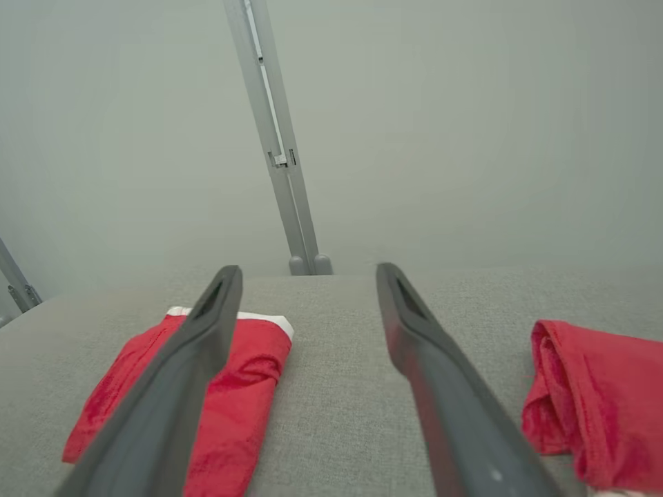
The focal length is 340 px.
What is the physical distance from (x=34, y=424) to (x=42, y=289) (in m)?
1.077

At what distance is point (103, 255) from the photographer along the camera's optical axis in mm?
982

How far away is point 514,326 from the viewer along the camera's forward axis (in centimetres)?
34.5

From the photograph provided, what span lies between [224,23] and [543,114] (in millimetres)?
626

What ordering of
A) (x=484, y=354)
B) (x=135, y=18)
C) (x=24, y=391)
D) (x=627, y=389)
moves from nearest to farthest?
(x=627, y=389) < (x=484, y=354) < (x=24, y=391) < (x=135, y=18)

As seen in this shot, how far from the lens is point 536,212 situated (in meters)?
0.719

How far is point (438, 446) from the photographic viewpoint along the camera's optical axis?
2.62 inches

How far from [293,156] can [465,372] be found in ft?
2.370

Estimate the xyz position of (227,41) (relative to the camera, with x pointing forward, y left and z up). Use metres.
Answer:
(0.663, 0.208, 0.418)

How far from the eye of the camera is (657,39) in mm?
561

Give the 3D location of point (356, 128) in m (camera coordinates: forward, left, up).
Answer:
(0.701, -0.050, 0.245)

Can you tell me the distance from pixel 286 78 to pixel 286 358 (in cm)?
56.5

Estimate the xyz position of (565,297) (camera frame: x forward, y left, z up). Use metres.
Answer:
(0.381, -0.246, -0.052)

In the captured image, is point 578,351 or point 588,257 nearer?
point 578,351

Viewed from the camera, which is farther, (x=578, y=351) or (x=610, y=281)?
(x=610, y=281)

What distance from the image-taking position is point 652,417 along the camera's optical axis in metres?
0.207

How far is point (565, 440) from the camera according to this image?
230 mm

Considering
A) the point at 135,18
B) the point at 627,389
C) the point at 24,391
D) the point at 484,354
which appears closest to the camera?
the point at 627,389

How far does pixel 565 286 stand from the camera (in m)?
0.399

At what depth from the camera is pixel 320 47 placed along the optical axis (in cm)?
64.4

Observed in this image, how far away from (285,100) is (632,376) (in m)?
0.673

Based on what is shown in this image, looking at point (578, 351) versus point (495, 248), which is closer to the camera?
point (578, 351)

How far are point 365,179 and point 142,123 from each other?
0.546m
